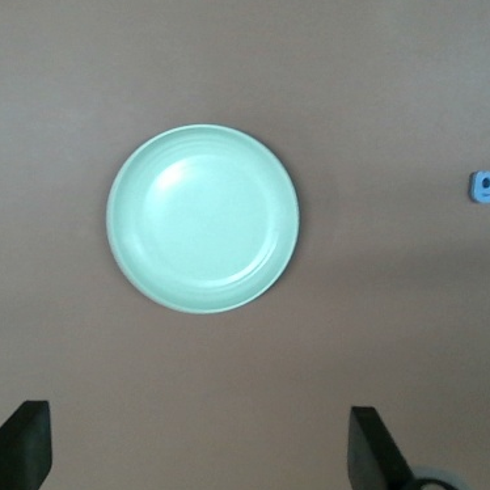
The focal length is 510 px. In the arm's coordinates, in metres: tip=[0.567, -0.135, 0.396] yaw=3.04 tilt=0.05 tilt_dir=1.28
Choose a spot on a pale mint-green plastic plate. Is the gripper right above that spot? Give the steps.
Pale mint-green plastic plate: at (203, 201)
Going straight down, the gripper lands at: (226, 246)
Error right in the image ≈ -0.023 m
Error up in the image ≈ 0.051 m
Image right, in the arm's axes = (cos(yaw), sin(yaw)) = (cos(3.04), sin(3.04)) = (-0.995, 0.101)
Image up, in the arm's axes = (-sin(yaw), cos(yaw)) = (-0.101, -0.995)
Move = error right · image right + error up · image up = -0.023 · (-0.995, 0.101) + 0.051 · (-0.101, -0.995) = (0.018, -0.053) m
Target = tip + move = (0.567, -0.135) + (0.018, -0.053) = (0.585, -0.188) m
Length of the move = √(0.018² + (-0.053)²) = 0.056 m
Lined up (within 0.02 m)? 0.056 ≥ 0.02, so no
